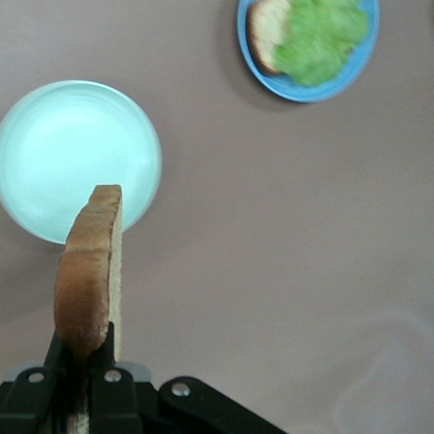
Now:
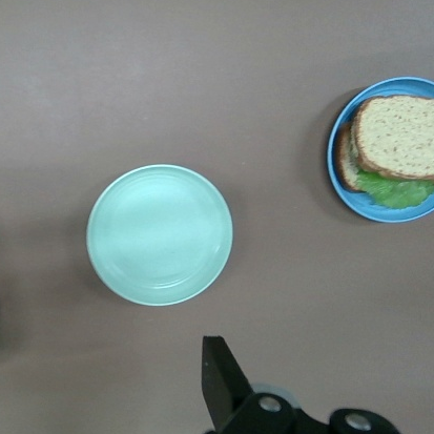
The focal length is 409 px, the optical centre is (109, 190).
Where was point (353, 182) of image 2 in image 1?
[271, 64]
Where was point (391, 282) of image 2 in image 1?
[325, 164]
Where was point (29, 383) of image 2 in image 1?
out of view
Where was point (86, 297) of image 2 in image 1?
[13, 252]
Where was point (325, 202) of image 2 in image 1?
[247, 92]
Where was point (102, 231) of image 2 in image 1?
[12, 173]
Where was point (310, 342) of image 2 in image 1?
[258, 243]
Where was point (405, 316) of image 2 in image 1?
[342, 196]
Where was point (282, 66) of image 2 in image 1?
out of view
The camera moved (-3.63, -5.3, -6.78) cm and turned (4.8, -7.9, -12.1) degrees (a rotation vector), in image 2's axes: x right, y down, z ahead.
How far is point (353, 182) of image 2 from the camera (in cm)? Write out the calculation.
In image 1: (271, 64)
Lens distortion: small
Without the rotation = (271, 64) rotated by (-4.8, 7.9, 12.1) degrees = (357, 137)
Shift in y = 137 - 182 = -45 px
Pixels from centre = 137 - 190 = -53 px
Depth = (focal length · move down - pixels from centre · move ahead) / shift = (409 · (-5.3) - (-53) · (-6.78)) / (-45) = (-2167.7 - 359.34) / (-45) = -2527.04 / (-45) = 56.2 cm
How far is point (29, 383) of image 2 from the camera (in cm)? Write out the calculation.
In image 1: out of view, so can't triangulate
Estimated depth ≈ 60.6 cm
